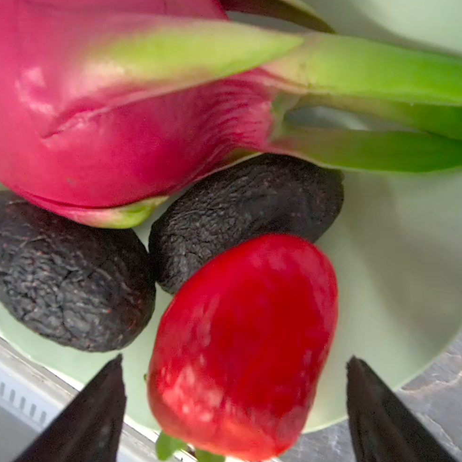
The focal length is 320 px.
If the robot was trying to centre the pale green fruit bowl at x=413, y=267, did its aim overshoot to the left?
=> yes
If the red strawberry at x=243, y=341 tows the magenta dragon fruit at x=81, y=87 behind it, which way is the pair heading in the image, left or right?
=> right
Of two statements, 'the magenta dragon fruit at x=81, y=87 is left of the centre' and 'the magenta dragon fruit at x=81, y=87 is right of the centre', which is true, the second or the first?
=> the first
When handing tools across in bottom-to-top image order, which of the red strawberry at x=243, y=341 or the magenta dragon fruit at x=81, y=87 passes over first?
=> the red strawberry
